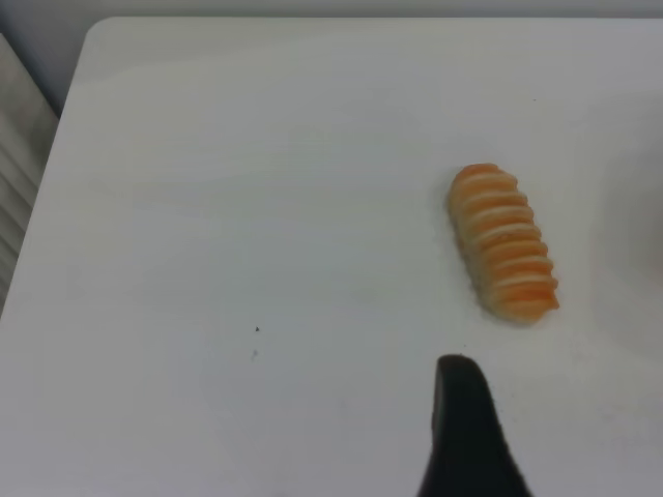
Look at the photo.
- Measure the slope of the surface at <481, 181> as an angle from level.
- 8°
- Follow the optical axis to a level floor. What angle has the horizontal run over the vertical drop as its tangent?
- 29°
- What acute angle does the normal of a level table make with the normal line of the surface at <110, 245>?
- 0°
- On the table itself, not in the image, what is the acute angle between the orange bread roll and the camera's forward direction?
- 10°
